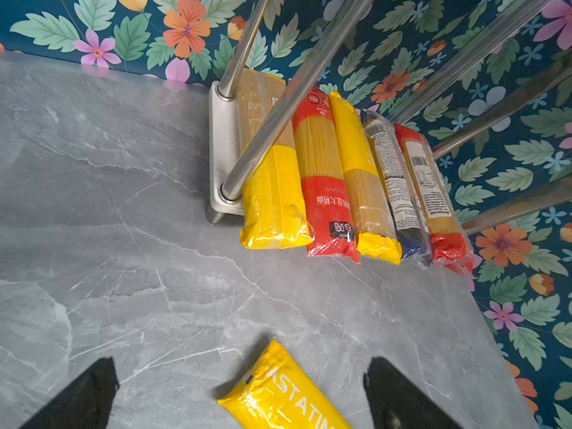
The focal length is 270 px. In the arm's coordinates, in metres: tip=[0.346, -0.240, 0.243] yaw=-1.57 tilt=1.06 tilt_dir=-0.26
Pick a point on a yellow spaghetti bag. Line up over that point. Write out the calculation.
Yellow spaghetti bag: at (276, 403)
Where the gripper would land: (153, 382)
Gap right in the image ~ 0.127 m
Gap up in the image ~ -0.018 m
Image right, in the arm's axes = (cos(yaw), sin(yaw)) = (cos(-1.57), sin(-1.57)) = (0.001, -1.000)
Image up, in the arm's axes = (-sin(yaw), cos(yaw)) = (1.000, 0.001)
Move = gap right * image right + gap up * image up = 0.127 * (0.001, -1.000) + (-0.018) * (1.000, 0.001) = (-0.018, -0.127) m
Target = tip + move = (0.346, -0.240) + (-0.018, -0.127) = (0.328, -0.367) m
Length of the move = sqrt((-0.018)**2 + (-0.127)**2) = 0.128 m
Lined up to begin with (within 0.02 m)? 0.128 >= 0.02, so no
